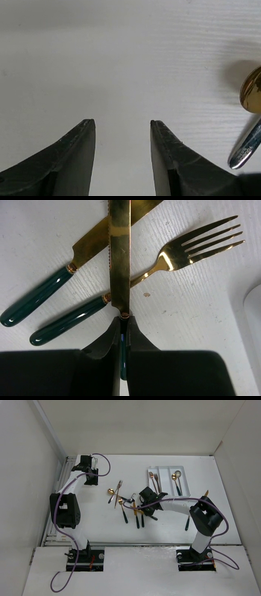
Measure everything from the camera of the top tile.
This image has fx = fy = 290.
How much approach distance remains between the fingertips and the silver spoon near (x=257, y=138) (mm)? ~44 mm
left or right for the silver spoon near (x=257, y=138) Right
